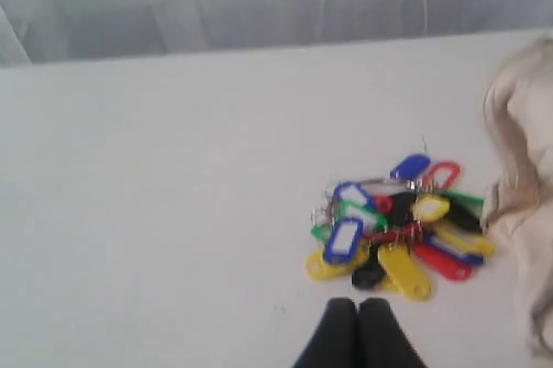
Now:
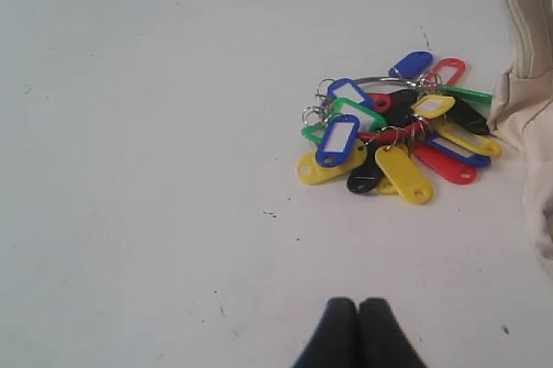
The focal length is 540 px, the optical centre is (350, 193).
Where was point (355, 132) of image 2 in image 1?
[359, 233]
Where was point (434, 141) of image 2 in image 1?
[432, 240]
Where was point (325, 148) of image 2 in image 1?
[332, 248]
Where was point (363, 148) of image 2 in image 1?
[366, 248]
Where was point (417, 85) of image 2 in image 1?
[415, 188]
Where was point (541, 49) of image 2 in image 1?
[524, 166]
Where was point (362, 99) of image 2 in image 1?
[365, 201]
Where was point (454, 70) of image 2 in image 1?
[449, 173]
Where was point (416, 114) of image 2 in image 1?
[414, 217]
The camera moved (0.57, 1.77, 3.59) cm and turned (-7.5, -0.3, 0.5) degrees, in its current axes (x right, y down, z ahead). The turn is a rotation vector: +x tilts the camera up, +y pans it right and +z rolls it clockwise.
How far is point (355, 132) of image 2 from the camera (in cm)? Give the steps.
Match in image 1: (359, 233)
Lens distortion: small
Without the rotation = (359, 233) rotated by (7.5, 0.3, -0.5) degrees = (362, 162)
Disparity in y = 162 - 132 = 30 px
Pixels from centre = 162 - 193 = -31 px
Depth = (focal length * move down - pixels from centre * move ahead) / disparity = (540 * 1.77 - (-31) * 3.59) / 30 = (955.8 - (-111.29)) / 30 = 1067.09 / 30 = 35.6 cm
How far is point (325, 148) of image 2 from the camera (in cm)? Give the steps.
Match in image 1: (332, 248)
Lens distortion: small
Without the rotation = (332, 248) rotated by (7.5, 0.3, -0.5) degrees = (335, 177)
Disparity in y = 177 - 148 = 29 px
Pixels from centre = 177 - 193 = -16 px
Depth = (focal length * move down - pixels from centre * move ahead) / disparity = (540 * 1.77 - (-16) * 3.59) / 29 = (955.8 - (-57.44)) / 29 = 1013.24 / 29 = 34.9 cm
